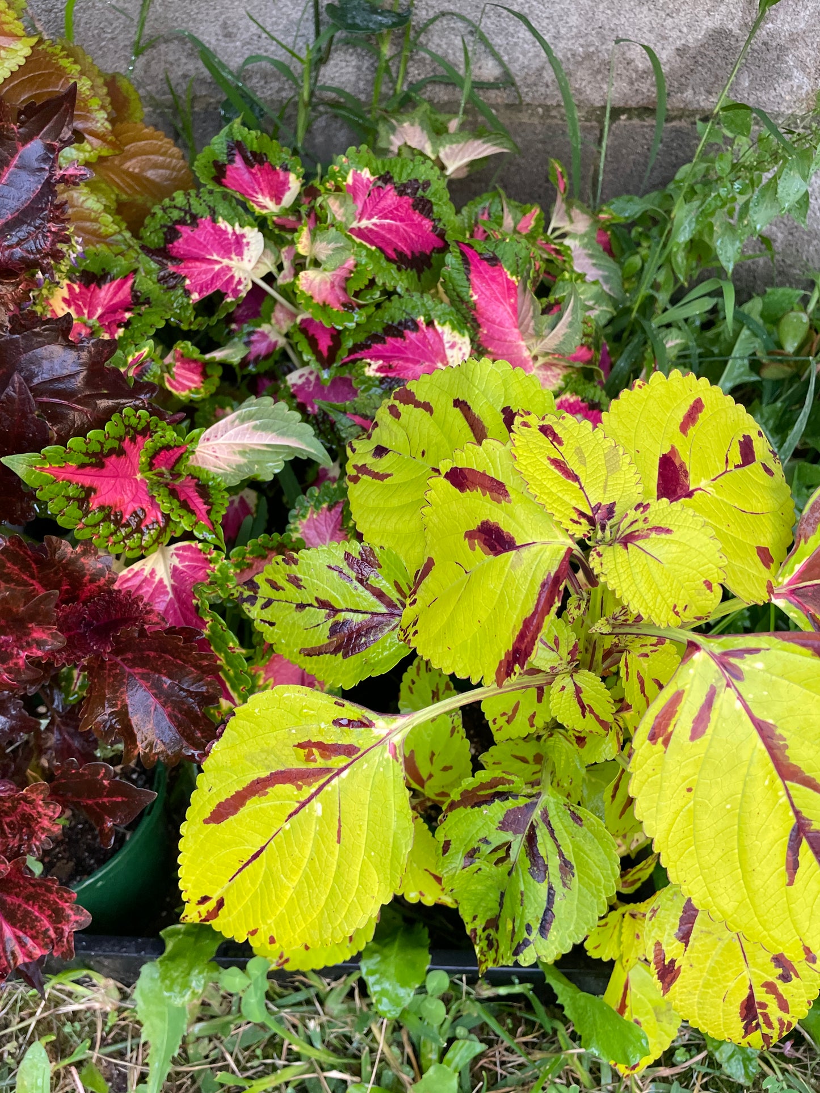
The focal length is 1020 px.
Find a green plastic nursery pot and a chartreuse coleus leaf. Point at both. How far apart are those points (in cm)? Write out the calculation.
Green plastic nursery pot: pixel (133, 872), depth ≈ 58.7 cm
Chartreuse coleus leaf: pixel (298, 822), depth ≈ 40.3 cm
Difference in the image plane ≈ 13.9 cm
Depth difference = 58.7 - 40.3 = 18.4 cm
Straight-line distance = √(difference in the image plane² + depth difference²) = √(13.9² + 18.4²) = 23.1 cm
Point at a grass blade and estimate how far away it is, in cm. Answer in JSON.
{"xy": [563, 95], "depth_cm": 65.3}
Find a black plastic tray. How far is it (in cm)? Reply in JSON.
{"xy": [444, 959], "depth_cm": 57.3}
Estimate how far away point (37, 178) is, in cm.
47.2
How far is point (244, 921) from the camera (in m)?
0.396
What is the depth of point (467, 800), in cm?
47.0
